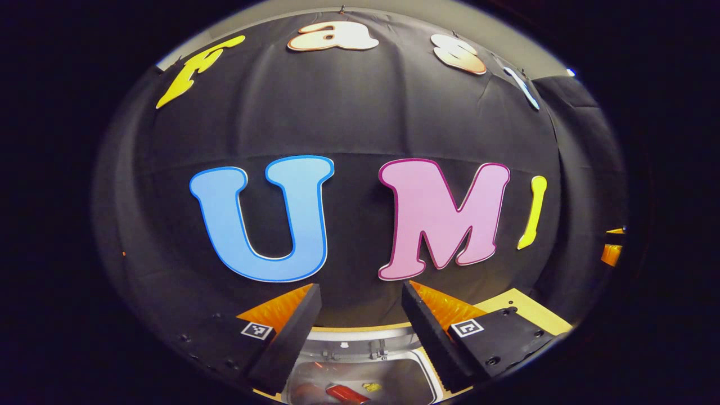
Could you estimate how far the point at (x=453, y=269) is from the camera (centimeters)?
41.6
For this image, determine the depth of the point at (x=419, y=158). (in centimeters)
32.2
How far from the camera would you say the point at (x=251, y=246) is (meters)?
0.325
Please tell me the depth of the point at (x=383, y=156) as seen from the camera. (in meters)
0.317
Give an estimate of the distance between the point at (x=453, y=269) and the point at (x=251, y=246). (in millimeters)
501
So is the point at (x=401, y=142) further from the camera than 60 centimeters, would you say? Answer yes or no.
No.
